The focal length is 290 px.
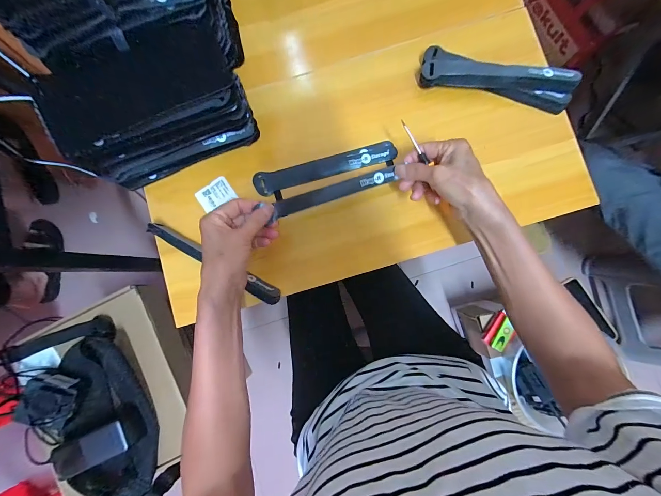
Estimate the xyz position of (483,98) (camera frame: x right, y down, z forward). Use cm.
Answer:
(21.0, -20.5, 39.4)

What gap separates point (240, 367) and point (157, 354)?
32.2 cm

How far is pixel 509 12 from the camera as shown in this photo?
1.365ft

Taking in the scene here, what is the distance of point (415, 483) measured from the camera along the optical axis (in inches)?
8.25

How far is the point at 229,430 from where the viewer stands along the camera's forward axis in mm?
296

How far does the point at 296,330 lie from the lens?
503 mm

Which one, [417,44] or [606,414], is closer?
[606,414]

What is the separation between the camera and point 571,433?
25.2 cm

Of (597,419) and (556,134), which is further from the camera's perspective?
(556,134)

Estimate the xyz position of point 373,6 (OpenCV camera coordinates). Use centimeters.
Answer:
(7.0, -39.4, 47.0)

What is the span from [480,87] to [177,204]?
1.782 feet

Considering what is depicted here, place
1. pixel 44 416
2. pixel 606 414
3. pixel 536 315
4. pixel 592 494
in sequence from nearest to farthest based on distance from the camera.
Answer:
pixel 592 494
pixel 606 414
pixel 536 315
pixel 44 416

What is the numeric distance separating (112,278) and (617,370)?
49.86 inches

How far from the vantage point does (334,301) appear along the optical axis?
52.9cm

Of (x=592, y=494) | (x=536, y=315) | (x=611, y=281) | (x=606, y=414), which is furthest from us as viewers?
(x=611, y=281)

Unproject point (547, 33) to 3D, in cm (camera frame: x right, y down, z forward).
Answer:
(51.8, -51.2, 68.6)

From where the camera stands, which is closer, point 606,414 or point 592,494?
point 592,494

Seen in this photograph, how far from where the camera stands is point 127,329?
0.543m

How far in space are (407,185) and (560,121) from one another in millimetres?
238

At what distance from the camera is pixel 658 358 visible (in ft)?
2.440

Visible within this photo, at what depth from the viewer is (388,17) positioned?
0.470 metres

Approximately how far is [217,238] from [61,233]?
38.13 inches

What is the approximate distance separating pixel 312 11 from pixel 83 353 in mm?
735
